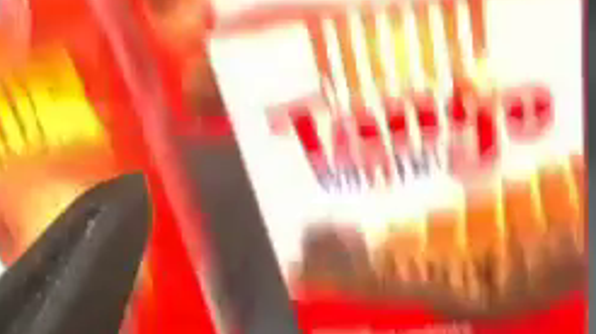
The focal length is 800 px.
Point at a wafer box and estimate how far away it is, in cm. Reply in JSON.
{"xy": [398, 59], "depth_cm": 21.2}
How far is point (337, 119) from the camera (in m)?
0.222
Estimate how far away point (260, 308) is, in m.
0.334
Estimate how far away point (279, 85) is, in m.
0.215
